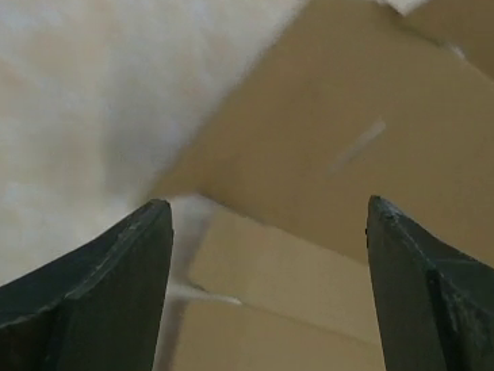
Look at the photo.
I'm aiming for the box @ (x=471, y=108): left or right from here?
right
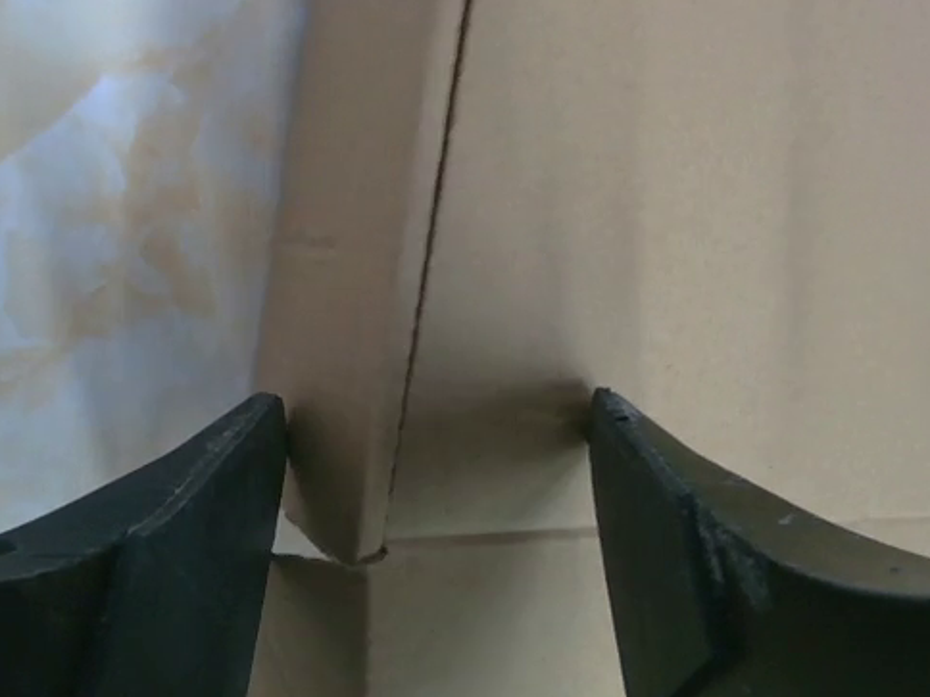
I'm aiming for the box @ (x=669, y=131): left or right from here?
right
